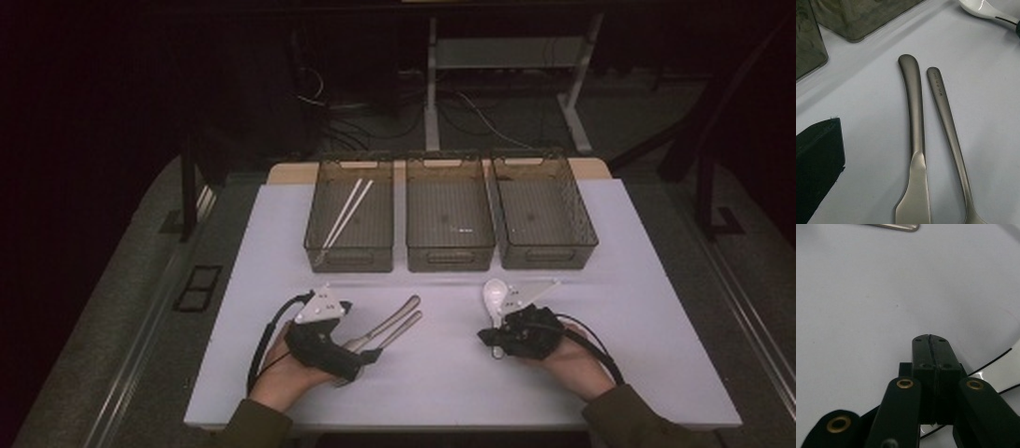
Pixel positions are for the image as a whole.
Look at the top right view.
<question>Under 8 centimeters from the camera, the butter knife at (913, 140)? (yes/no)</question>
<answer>No</answer>
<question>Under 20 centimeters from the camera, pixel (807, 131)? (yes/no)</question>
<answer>Yes</answer>
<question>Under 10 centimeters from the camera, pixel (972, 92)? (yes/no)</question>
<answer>No</answer>
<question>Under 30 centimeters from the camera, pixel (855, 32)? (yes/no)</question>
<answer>Yes</answer>
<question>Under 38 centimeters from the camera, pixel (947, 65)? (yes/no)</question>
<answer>Yes</answer>
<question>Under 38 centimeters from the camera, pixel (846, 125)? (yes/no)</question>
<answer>Yes</answer>
